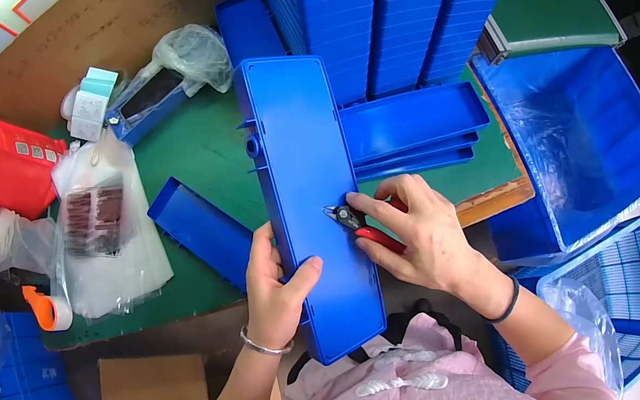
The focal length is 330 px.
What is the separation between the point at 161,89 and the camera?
62.8 cm

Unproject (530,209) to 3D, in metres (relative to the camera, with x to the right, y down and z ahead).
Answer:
(0.523, 0.018, 0.699)

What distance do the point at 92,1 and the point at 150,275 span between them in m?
0.543

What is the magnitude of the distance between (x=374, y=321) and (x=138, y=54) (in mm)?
685

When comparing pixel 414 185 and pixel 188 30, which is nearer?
pixel 414 185

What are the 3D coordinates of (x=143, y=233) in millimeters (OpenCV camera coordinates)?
(-353, 65, 592)

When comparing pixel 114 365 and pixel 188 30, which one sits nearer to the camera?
pixel 188 30

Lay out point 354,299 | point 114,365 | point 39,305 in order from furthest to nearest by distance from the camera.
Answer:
1. point 114,365
2. point 39,305
3. point 354,299

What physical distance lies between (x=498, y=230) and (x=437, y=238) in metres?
0.790

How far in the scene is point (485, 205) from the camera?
0.580 m

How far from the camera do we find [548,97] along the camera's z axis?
3.483 ft

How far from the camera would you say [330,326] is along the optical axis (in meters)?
0.310

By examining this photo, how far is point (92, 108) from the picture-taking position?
22.82 inches

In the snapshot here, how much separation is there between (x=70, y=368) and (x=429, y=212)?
185.9 cm

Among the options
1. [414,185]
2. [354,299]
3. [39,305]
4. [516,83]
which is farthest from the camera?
[516,83]

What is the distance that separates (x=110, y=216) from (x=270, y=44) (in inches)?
19.15

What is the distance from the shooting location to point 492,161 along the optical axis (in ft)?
2.021

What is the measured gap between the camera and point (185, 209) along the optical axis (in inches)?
23.65

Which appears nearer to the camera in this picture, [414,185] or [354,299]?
[414,185]

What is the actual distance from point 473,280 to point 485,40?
654mm

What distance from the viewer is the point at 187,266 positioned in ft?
1.873

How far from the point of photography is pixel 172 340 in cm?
118.4

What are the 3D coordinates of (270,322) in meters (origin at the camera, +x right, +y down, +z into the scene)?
(-0.043, 0.107, 0.272)
